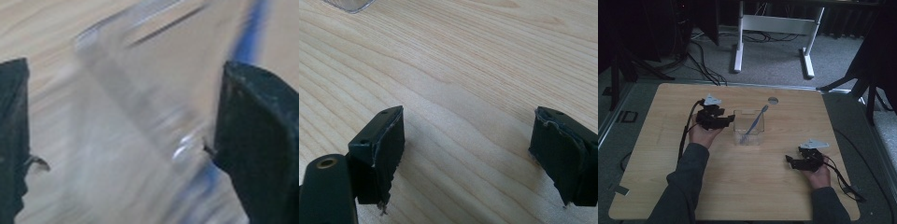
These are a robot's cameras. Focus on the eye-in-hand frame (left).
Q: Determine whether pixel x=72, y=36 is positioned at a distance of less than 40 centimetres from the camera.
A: Yes.
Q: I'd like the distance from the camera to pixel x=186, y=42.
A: 20.9 centimetres.
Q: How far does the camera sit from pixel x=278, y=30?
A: 35.1 centimetres.
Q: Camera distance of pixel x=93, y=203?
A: 22.2 centimetres.
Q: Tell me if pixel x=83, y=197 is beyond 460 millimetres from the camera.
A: No.
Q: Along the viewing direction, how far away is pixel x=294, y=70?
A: 32.9 centimetres.
